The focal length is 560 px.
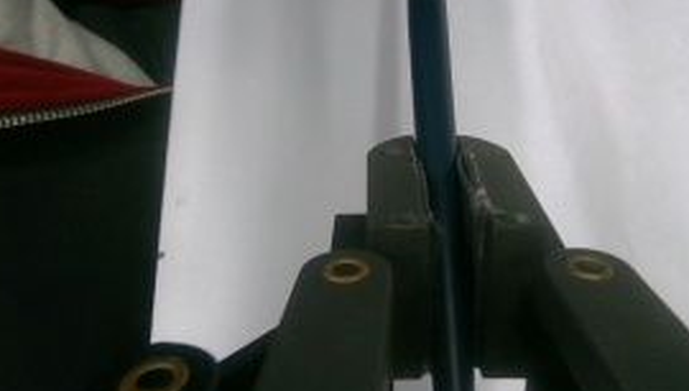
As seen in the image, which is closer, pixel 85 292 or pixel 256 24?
pixel 85 292

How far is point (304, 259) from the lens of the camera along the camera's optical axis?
0.18m

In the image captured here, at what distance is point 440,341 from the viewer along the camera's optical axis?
0.09 meters

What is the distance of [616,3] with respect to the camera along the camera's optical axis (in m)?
0.18

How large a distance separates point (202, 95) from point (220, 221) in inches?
2.07

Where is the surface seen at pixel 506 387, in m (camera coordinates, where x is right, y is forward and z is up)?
(0.045, 0.149, -0.053)

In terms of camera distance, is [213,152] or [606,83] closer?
[606,83]

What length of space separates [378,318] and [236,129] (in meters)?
0.15

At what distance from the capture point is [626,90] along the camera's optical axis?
6.74 inches

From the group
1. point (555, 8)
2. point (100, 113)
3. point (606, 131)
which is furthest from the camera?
point (100, 113)

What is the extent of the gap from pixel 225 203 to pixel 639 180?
134 millimetres

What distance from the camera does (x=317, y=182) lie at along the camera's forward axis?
0.19 m

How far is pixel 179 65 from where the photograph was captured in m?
0.22

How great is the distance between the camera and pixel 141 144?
218 millimetres

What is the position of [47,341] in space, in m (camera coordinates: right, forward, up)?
(-0.093, 0.183, -0.046)

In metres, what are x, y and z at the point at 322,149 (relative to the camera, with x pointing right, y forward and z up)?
(-0.007, 0.192, 0.016)

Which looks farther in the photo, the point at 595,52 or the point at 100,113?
the point at 100,113

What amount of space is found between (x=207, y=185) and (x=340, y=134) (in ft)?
0.16

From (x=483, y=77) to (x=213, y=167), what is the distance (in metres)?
0.10

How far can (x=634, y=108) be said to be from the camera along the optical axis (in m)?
0.17

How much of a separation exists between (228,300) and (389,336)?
126 mm

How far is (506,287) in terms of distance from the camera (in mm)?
77

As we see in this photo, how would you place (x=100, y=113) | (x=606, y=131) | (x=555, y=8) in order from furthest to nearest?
(x=100, y=113) → (x=555, y=8) → (x=606, y=131)
